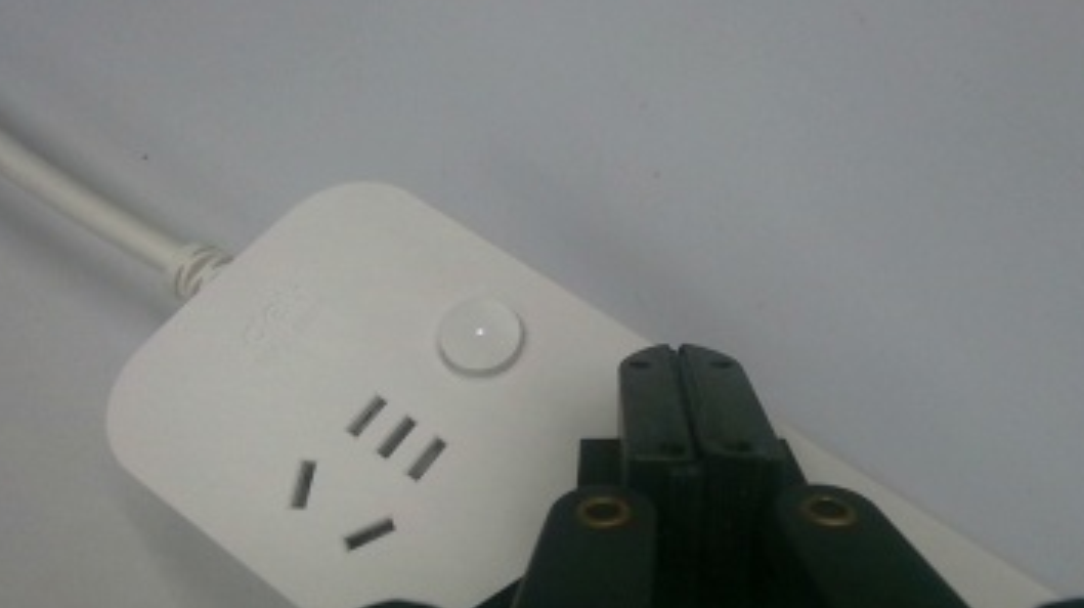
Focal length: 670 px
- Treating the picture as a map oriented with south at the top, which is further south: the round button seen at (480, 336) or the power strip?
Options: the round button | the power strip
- the round button
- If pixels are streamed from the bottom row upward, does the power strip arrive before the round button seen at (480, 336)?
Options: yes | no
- yes
